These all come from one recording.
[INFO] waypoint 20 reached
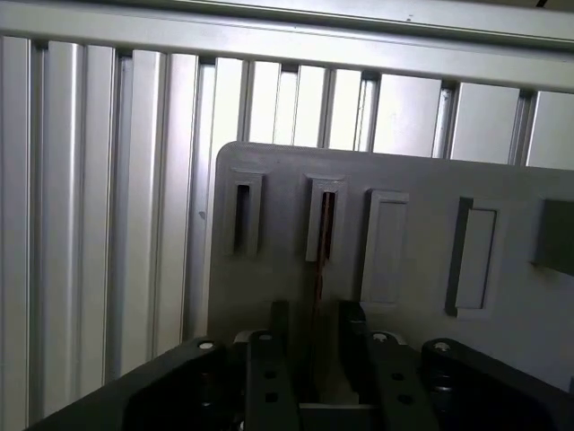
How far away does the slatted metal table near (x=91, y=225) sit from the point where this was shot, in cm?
about 17.7 centimeters
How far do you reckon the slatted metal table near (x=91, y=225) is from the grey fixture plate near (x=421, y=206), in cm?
about 16.4 centimeters
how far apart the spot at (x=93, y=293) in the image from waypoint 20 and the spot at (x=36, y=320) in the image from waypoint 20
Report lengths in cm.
about 3.5 centimeters
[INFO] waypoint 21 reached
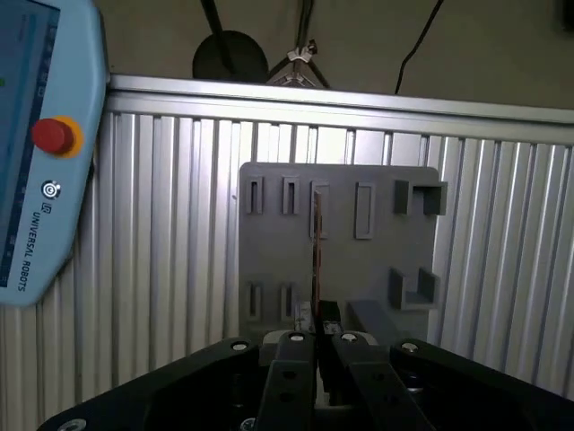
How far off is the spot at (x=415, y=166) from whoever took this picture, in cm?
about 36.6 centimeters
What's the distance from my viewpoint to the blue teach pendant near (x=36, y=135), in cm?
about 29.5 centimeters
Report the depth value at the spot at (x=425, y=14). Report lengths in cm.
about 112.5 centimeters
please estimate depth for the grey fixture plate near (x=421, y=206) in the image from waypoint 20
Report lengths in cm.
about 17.0 centimeters
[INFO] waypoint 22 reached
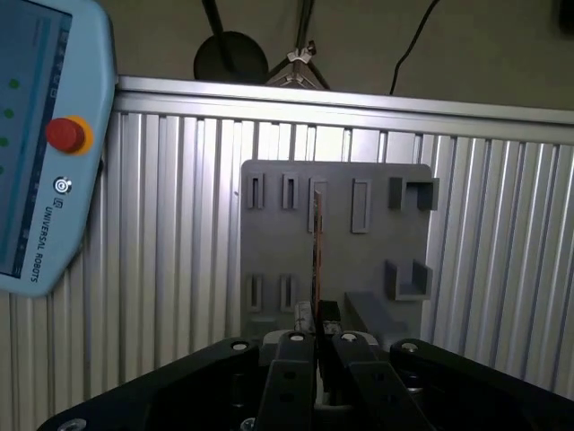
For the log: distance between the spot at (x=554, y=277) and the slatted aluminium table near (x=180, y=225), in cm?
about 43.4 centimeters
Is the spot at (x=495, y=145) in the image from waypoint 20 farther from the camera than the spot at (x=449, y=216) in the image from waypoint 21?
no
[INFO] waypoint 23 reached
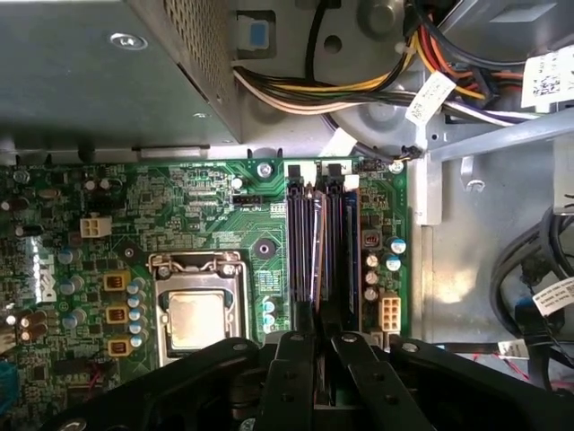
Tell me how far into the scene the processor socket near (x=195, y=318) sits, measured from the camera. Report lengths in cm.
about 19.5 centimeters
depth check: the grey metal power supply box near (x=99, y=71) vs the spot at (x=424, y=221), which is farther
the spot at (x=424, y=221)
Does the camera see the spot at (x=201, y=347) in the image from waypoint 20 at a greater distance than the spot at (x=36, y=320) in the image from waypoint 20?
no
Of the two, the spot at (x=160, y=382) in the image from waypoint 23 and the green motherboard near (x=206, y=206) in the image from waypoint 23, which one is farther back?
the green motherboard near (x=206, y=206) in the image from waypoint 23
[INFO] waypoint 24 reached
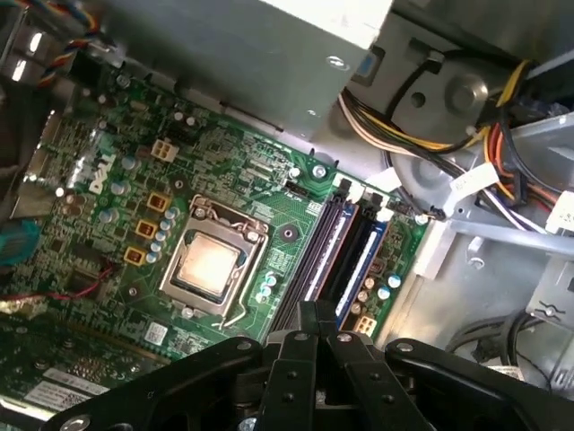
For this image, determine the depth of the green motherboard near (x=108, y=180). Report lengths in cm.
about 22.0 centimeters
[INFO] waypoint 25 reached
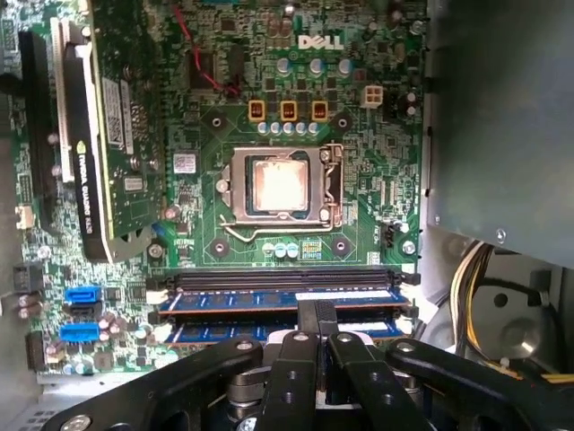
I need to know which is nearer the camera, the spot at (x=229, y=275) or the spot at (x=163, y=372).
the spot at (x=163, y=372)
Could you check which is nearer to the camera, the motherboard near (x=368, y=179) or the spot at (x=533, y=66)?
the spot at (x=533, y=66)
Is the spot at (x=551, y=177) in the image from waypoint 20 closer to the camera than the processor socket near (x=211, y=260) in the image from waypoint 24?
yes
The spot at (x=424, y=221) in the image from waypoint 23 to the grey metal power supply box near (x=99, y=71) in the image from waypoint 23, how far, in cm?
about 17.8 centimeters
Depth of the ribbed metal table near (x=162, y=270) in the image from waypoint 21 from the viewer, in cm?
about 37.3 centimeters
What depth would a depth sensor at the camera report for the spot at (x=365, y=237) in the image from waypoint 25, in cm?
about 22.3 centimeters
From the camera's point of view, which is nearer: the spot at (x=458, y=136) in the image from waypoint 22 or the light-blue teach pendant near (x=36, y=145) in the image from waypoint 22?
the light-blue teach pendant near (x=36, y=145) in the image from waypoint 22
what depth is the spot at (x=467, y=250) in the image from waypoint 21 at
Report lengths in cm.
about 38.7 centimeters
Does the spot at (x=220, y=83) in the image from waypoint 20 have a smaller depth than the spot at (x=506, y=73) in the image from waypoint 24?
yes
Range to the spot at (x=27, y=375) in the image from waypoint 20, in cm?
about 18.5 centimeters
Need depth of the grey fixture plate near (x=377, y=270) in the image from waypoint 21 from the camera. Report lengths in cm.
about 37.7 centimeters
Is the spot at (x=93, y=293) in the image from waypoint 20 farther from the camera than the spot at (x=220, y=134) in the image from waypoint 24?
no
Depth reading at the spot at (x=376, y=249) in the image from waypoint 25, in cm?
about 22.4 centimeters
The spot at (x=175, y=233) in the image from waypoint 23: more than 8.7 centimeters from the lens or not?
yes
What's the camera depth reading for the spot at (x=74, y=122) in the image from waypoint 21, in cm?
about 31.2 centimeters
